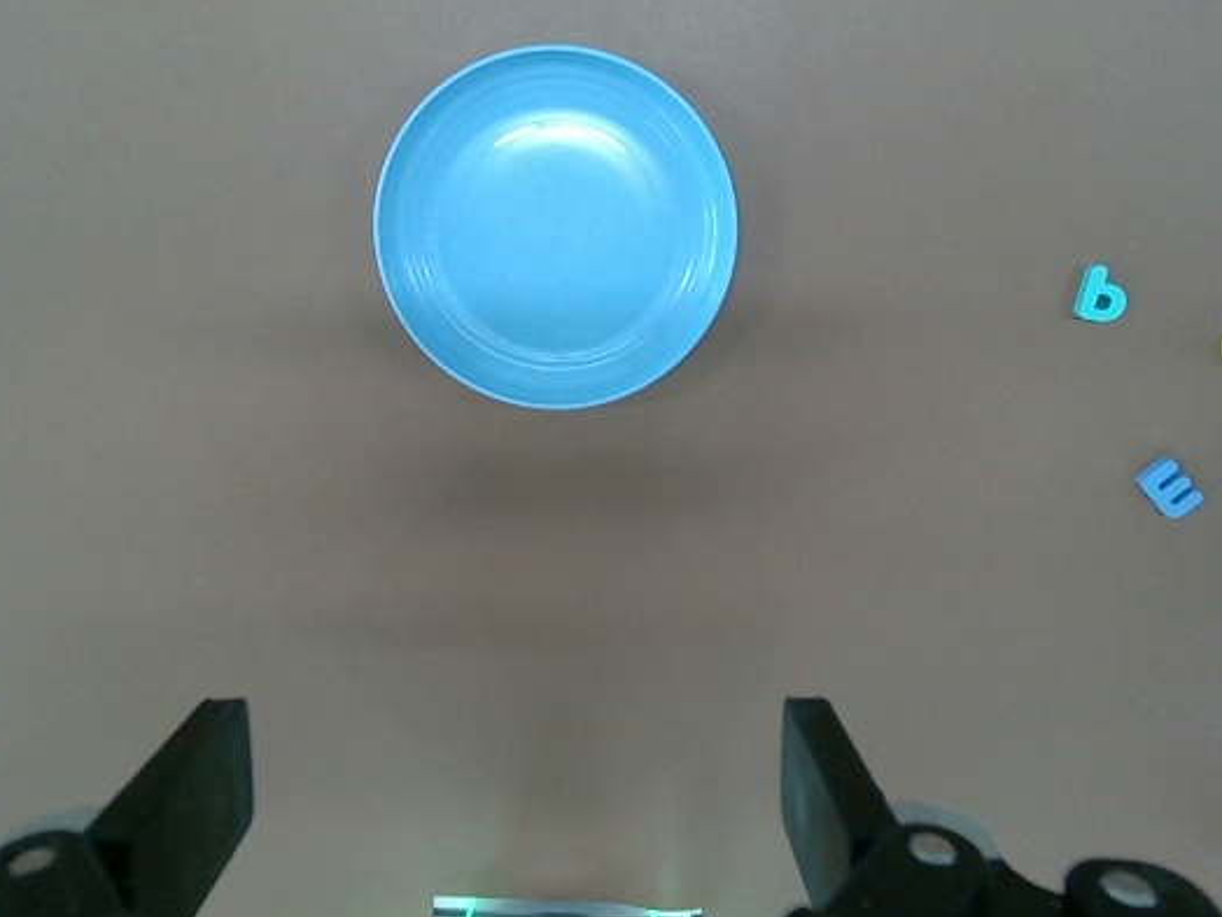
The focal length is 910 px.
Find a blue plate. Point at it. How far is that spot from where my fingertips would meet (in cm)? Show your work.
Where the fingertips would meet: at (519, 718), depth: about 16.4 cm
Blue plate: at (556, 213), depth: about 50.6 cm
Ahead = object depth - fingertip depth = 50.6 - 16.4 = 34.2 cm
Right of the fingertips: about -0.1 cm
Down from the fingertips: about -15.3 cm
Total distance = sqrt(ahead^2 + right^2 + down^2) = sqrt(34.2^2 + (-0.1)^2 + (-15.3)^2) = 37.5 cm
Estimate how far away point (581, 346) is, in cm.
52.4
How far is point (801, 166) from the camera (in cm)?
50.2
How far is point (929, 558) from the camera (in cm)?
56.5
